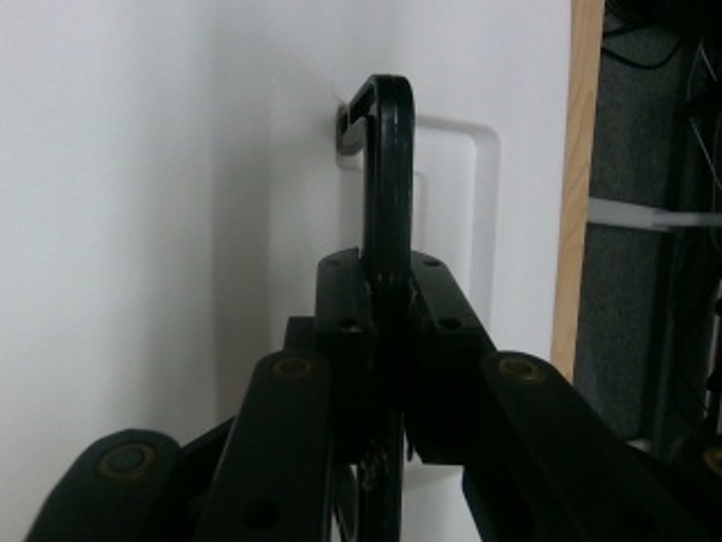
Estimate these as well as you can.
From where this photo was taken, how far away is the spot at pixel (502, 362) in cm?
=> Approx. 7 cm
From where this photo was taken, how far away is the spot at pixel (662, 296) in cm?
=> Approx. 165 cm
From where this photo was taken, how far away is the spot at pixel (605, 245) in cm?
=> Approx. 146 cm
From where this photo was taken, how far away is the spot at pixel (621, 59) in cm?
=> Approx. 141 cm
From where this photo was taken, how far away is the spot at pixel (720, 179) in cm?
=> Approx. 164 cm
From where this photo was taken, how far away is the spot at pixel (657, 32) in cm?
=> Approx. 148 cm
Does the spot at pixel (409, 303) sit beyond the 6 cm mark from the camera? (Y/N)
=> Y
